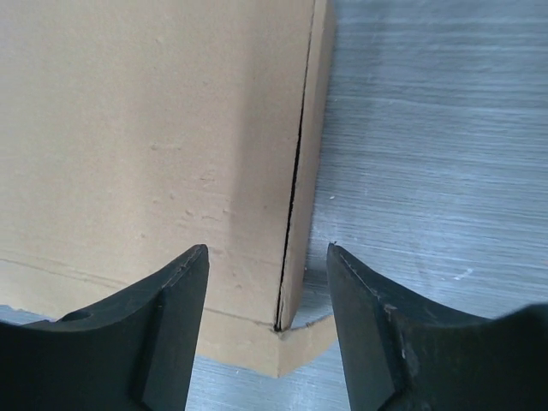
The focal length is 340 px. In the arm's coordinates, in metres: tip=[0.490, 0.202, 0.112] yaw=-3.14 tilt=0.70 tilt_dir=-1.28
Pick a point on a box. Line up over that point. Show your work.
Box: pixel (163, 119)
Where the gripper would land: (280, 229)
Gap right in the picture ≈ -0.066 m
Gap up in the picture ≈ 0.058 m
Picture right, in the arm's axes = (cos(yaw), sin(yaw)) = (cos(-3.14), sin(-3.14)) = (-1.000, -0.002)
Picture up, in the arm's axes = (-sin(yaw), cos(yaw)) = (0.002, -1.000)
Move = gap right × picture right + gap up × picture up = -0.066 × (-1.000, -0.002) + 0.058 × (0.002, -1.000) = (0.066, -0.058) m
Goal = tip + move = (0.490, 0.202) + (0.066, -0.058) = (0.556, 0.144) m
Length of the move = √(0.066² + (-0.058)²) = 0.088 m
Already lined up (within 0.02 m)? 0.088 ≥ 0.02, so no
